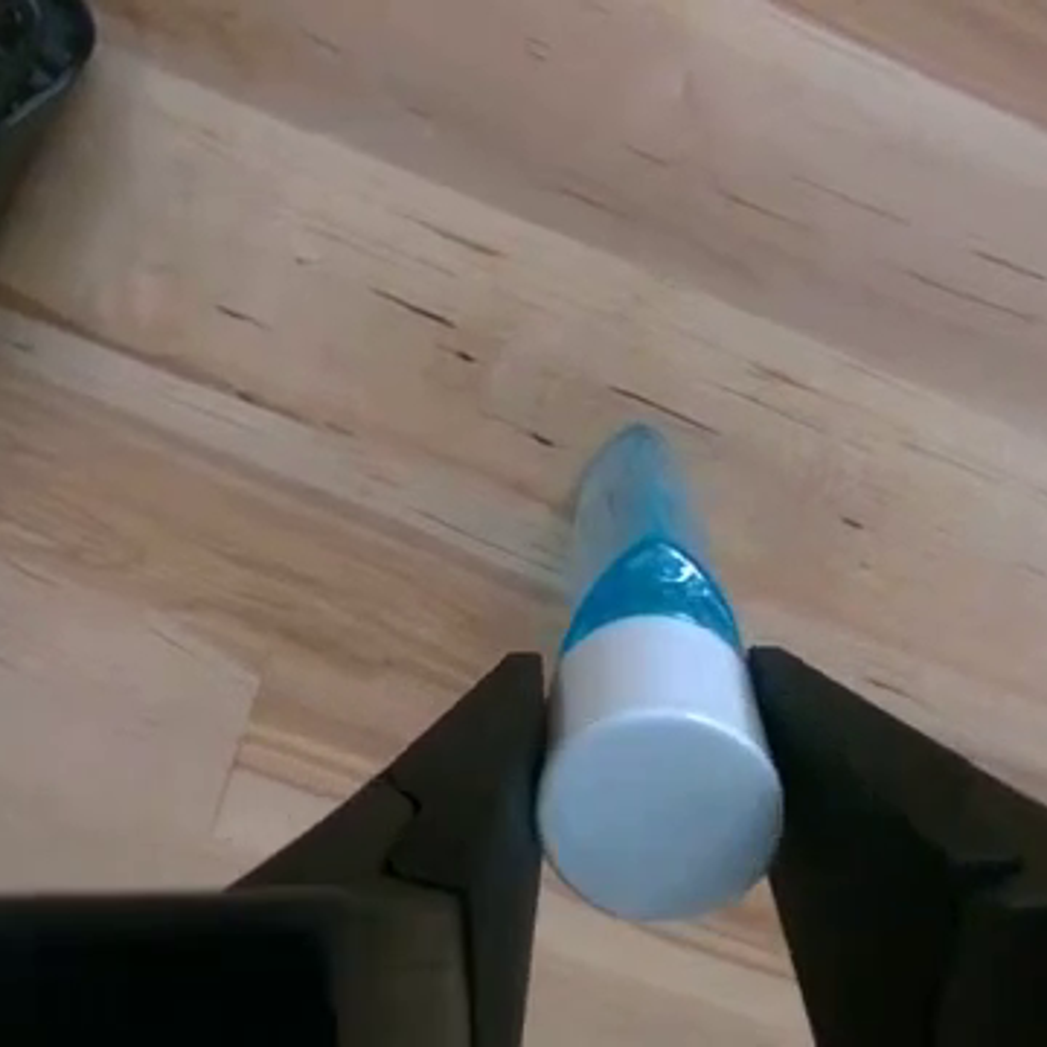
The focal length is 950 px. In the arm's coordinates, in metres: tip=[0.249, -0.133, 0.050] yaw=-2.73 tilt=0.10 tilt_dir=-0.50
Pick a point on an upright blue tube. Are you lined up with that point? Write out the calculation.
Upright blue tube: pixel (641, 693)
Where the gripper would land: (657, 683)
Offset right in the image ≈ -0.003 m
Offset up in the image ≈ 0.011 m
Image right, in the arm's axes = (cos(yaw), sin(yaw)) = (cos(-2.73), sin(-2.73)) = (-0.916, -0.400)
Image up, in the arm's axes = (-sin(yaw), cos(yaw)) = (0.400, -0.916)
Move = offset right × image right + offset up × image up = -0.003 × (-0.916, -0.400) + 0.011 × (0.400, -0.916) = (0.007, -0.009) m
Target = tip + move = (0.249, -0.133) + (0.007, -0.009) = (0.256, -0.142) m
Distance to move = √(0.007² + (-0.009)²) = 0.011 m
Lined up (within 0.02 m)? 0.011 < 0.02, so yes
